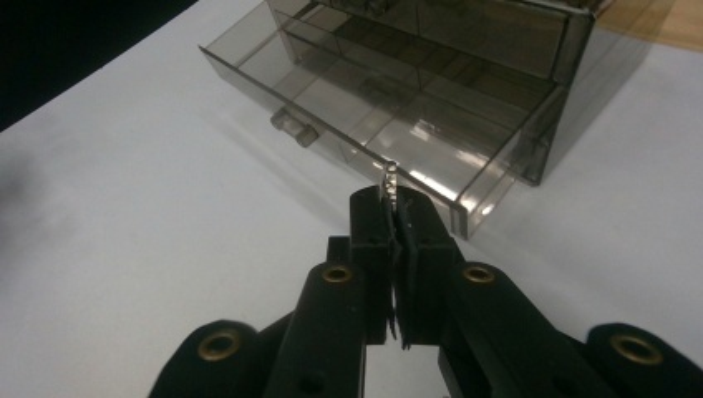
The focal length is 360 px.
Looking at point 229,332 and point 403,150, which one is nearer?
point 229,332

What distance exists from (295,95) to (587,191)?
223 millimetres

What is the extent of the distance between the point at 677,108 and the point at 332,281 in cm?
25.5

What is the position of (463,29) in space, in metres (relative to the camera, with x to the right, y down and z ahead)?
(0.053, -0.080, 0.169)

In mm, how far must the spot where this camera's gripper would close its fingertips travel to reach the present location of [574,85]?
107

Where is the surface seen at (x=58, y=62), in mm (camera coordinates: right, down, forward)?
(-347, -162, 425)

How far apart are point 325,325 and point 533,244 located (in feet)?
0.541

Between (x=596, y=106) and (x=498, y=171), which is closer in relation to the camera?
(x=498, y=171)

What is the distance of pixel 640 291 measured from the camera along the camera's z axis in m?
0.167

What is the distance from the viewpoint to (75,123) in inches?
14.24

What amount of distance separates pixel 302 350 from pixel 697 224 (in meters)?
0.217

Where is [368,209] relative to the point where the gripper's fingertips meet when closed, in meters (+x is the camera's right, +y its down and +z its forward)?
(-0.004, -0.004, -0.016)

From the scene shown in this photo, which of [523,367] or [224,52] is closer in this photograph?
[523,367]

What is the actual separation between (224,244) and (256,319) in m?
0.058

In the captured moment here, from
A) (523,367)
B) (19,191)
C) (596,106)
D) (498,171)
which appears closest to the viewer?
(523,367)

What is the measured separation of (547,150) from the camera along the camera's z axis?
0.180 metres

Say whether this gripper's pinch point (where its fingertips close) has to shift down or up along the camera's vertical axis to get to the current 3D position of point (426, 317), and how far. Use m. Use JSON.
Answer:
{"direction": "down", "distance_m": 0.020}

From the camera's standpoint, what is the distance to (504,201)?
0.682ft

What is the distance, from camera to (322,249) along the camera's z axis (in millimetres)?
217

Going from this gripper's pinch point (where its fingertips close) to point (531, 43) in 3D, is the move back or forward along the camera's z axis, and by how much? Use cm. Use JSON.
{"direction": "forward", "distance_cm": 3.6}

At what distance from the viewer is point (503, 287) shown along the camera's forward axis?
0.069 m

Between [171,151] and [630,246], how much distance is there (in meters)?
0.322

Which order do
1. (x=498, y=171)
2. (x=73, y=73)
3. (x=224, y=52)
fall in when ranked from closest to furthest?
(x=498, y=171), (x=224, y=52), (x=73, y=73)

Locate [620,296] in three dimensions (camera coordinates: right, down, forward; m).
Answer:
(0.127, 0.046, 0.168)

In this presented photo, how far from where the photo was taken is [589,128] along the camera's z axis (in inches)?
8.72

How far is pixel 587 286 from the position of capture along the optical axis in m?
0.173

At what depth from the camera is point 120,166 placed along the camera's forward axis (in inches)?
12.06
